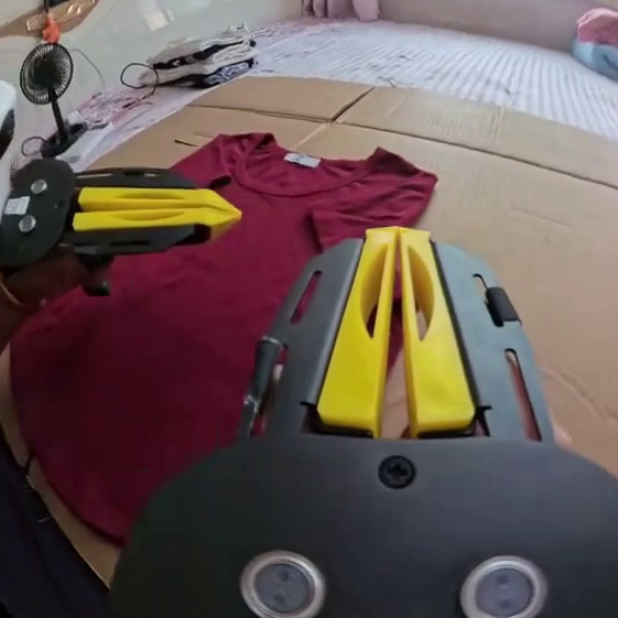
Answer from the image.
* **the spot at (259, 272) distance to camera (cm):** 49.6
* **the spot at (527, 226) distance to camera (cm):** 46.0
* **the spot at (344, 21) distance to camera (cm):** 200.0
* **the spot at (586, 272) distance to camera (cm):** 37.8
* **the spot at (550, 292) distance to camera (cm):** 38.0
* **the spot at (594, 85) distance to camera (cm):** 90.3
